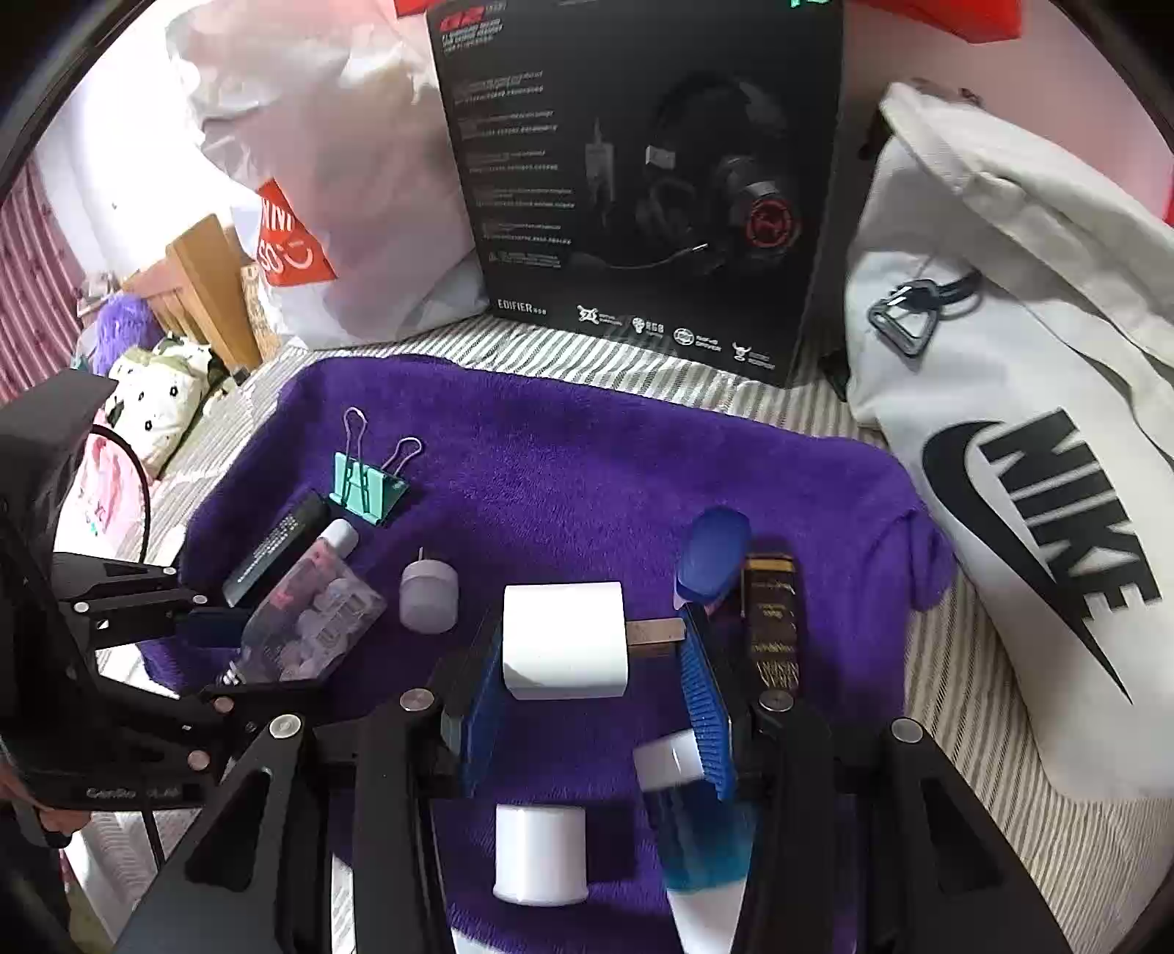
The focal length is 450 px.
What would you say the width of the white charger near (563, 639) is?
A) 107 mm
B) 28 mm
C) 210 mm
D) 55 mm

B

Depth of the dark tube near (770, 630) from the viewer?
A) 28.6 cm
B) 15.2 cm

B

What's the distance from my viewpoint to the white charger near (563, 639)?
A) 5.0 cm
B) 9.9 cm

B

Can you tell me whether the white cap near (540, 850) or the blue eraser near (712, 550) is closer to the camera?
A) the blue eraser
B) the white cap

B

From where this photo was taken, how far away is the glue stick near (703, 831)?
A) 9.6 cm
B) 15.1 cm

A

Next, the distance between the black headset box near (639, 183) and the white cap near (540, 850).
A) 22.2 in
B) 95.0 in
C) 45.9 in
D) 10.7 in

D

